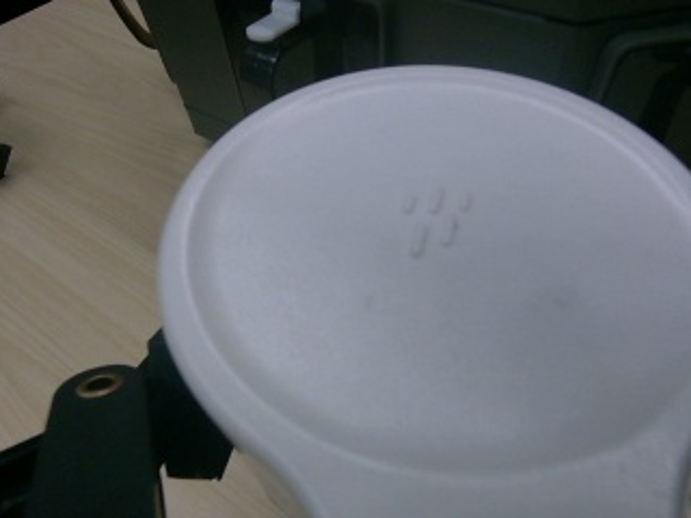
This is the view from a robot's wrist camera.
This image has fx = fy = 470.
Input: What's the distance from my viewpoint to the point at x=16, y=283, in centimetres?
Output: Its depth is about 23.2 centimetres.
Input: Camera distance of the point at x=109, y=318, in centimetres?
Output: It's 21.5 centimetres away.
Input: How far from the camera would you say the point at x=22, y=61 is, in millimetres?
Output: Roughly 379 millimetres.
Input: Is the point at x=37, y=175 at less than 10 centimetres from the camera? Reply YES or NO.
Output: NO
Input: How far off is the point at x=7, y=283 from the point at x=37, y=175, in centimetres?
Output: It comes to 8.2 centimetres.
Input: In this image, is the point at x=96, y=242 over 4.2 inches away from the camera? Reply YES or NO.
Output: YES
